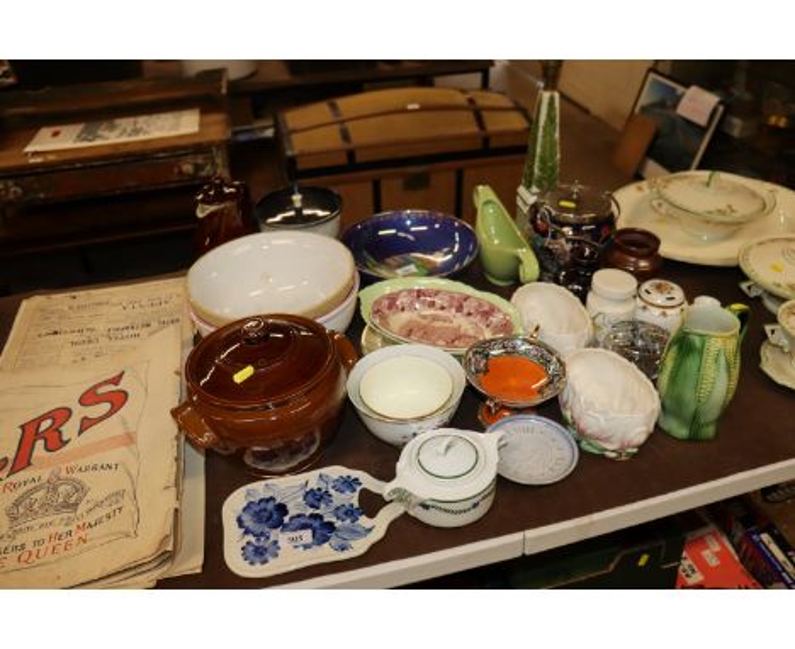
the green corn-shaped jug physical width: 0.1 meters
the green corn-shaped jug estimated length: 0.2 meters
the ceramic lid with knob at 260,361 length: 0.2 meters
